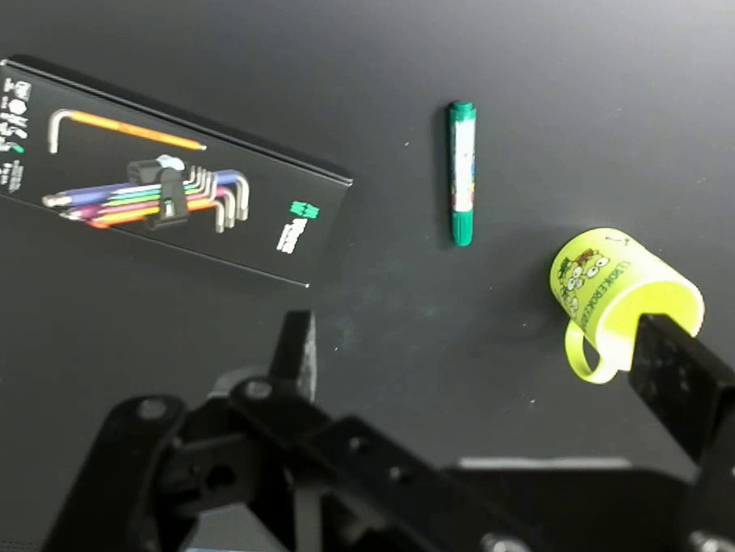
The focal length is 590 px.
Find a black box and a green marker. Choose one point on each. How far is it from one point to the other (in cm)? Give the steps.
Black box: at (98, 157), depth ≈ 41.3 cm
Green marker: at (461, 110), depth ≈ 44.8 cm
Gap in the image plane ≈ 26.2 cm
Depth gap = 44.8 − 41.3 = 3.5 cm
Straight-line distance = √(gap in the image plane² + depth gap²) = √(26.2² + 3.5²) = 26.4 cm
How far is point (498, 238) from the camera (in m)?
0.521
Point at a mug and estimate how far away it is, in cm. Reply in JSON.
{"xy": [615, 284], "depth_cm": 45.9}
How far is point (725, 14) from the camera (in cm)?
45.7
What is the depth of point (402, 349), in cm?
56.2
